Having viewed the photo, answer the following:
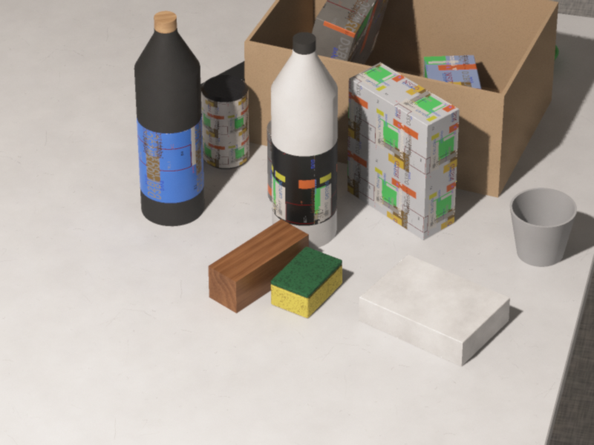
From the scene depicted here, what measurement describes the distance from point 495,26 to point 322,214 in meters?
0.462

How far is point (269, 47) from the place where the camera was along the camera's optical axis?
341.5cm

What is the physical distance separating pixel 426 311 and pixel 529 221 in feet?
0.829

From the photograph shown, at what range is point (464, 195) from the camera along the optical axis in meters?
3.421

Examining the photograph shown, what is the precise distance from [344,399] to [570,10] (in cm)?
206.5

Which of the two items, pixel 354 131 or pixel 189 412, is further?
pixel 354 131

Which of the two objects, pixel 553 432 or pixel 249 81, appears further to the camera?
pixel 553 432

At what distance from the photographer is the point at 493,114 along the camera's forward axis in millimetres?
3338

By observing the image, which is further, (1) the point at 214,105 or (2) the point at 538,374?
(1) the point at 214,105

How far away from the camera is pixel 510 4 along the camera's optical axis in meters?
3.534

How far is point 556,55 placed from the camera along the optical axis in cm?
367.2

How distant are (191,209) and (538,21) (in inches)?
23.23

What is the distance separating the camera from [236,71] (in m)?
3.659

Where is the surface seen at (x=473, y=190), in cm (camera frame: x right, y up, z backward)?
(24.7, 4.4, -342.5)

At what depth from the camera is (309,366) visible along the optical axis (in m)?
3.126

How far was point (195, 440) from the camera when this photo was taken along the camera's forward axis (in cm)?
301.3

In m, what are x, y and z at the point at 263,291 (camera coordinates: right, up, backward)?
(-0.044, -0.091, -3.238)
